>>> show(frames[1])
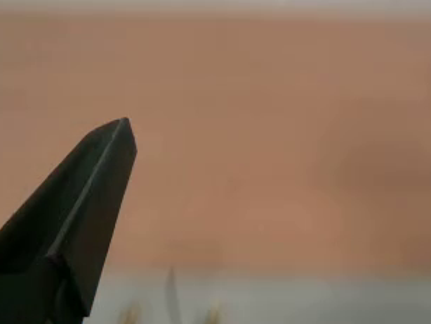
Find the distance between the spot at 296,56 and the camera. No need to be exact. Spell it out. sixty-seven centimetres
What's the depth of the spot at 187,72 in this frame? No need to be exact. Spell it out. sixty-four centimetres
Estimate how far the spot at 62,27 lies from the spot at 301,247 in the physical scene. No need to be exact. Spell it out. fifty-five centimetres
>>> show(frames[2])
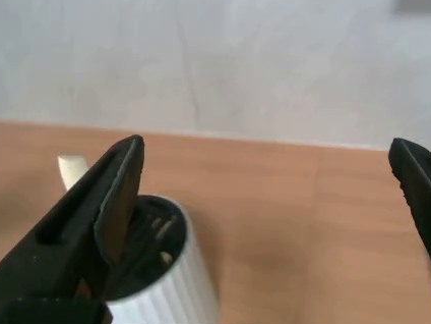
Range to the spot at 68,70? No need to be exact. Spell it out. eighty-nine centimetres
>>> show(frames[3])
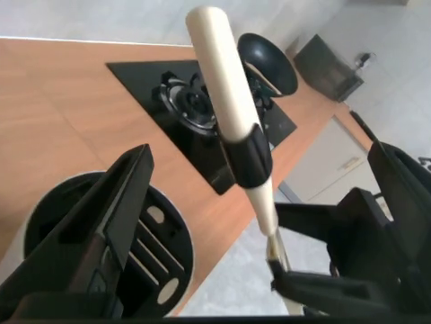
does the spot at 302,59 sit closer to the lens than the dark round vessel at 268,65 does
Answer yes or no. no
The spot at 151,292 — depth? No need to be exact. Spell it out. twenty-four centimetres
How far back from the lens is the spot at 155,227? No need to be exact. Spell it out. twenty-eight centimetres
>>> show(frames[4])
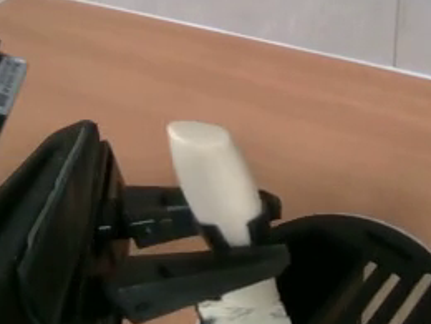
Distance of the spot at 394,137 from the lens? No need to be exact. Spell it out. sixty-seven centimetres
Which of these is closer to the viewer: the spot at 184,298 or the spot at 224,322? the spot at 184,298
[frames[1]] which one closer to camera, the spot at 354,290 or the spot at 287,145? the spot at 354,290
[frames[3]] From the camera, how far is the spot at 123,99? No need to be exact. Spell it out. fifty-nine centimetres
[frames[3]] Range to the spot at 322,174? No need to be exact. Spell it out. one hundred seventy-four centimetres
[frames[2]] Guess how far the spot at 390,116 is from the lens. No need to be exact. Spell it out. sixty-six centimetres
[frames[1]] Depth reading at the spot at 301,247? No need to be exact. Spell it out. forty-one centimetres
